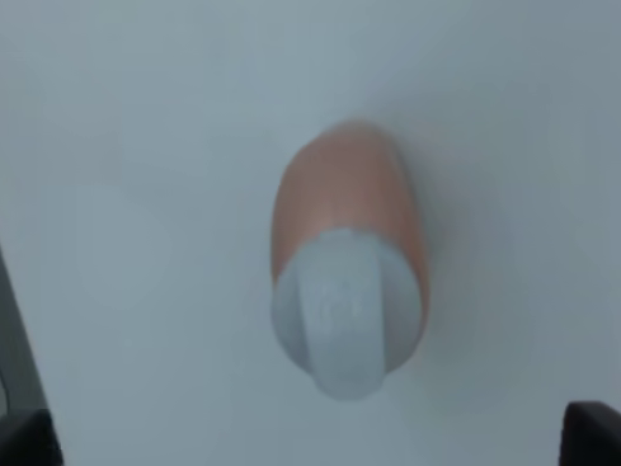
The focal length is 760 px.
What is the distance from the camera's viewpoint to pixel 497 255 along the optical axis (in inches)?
9.48

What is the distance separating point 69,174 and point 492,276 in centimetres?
13.9

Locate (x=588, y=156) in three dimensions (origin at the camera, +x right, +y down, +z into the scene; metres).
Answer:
(0.083, -0.023, 0.234)

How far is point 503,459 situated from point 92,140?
16.8 centimetres

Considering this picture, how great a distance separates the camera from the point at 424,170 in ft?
0.78

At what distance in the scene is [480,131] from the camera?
235 mm

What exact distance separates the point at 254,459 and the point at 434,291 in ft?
0.27

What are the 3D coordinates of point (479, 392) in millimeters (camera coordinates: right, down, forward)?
(54, 52, 249)

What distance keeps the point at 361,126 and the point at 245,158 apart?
0.04 metres

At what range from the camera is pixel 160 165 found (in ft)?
0.80

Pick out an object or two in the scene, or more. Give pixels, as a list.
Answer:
- pink bottle (348, 260)

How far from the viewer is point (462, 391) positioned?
0.25 meters

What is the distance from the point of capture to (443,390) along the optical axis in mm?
250

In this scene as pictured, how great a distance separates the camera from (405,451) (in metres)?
0.25

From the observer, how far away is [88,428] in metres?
0.26
